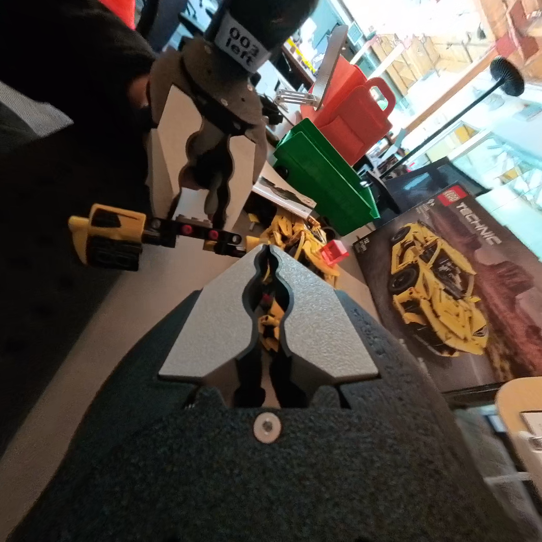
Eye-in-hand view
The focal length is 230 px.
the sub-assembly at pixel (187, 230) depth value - 13.5cm
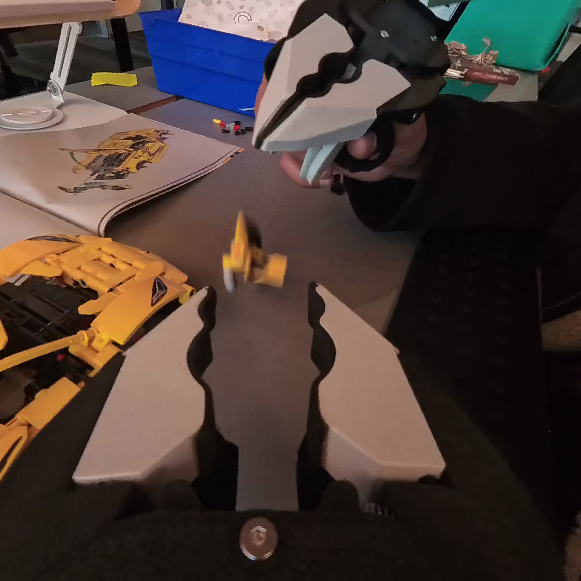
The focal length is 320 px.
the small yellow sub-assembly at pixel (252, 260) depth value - 16.2cm
